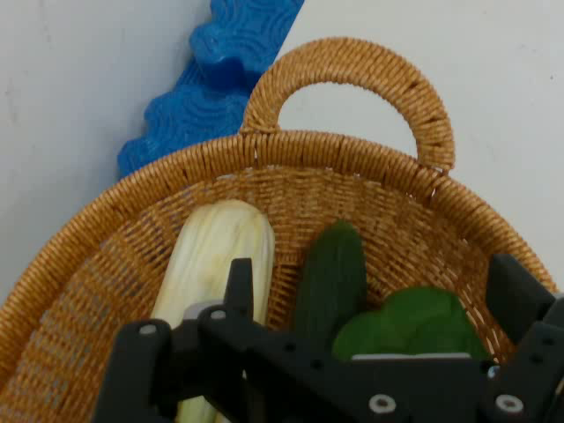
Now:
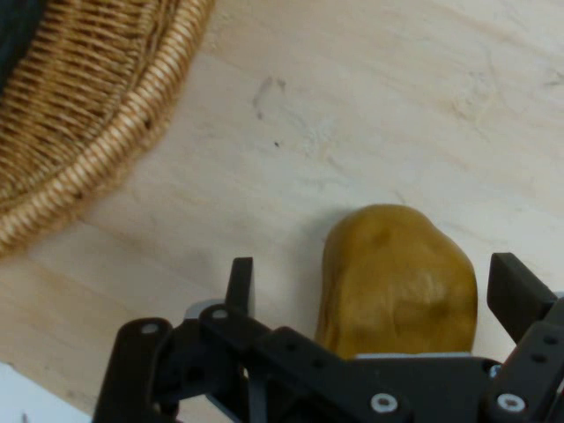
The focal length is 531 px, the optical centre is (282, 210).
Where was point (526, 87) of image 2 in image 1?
out of view
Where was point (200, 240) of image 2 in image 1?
out of view
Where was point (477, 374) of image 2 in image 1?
on the gripper
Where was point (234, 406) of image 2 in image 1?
on the gripper
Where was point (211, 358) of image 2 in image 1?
moved
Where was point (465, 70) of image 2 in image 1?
out of view
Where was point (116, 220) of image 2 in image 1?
out of view
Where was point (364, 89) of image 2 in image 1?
out of view
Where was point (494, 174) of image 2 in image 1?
out of view
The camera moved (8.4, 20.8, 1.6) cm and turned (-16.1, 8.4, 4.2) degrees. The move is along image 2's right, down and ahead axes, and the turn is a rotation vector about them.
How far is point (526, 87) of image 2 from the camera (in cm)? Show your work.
In image 1: out of view, so can't triangulate
Estimated depth ≈ 26.1 cm
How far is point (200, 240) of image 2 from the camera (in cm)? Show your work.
In image 1: out of view, so can't triangulate
Estimated depth ≈ 25.2 cm
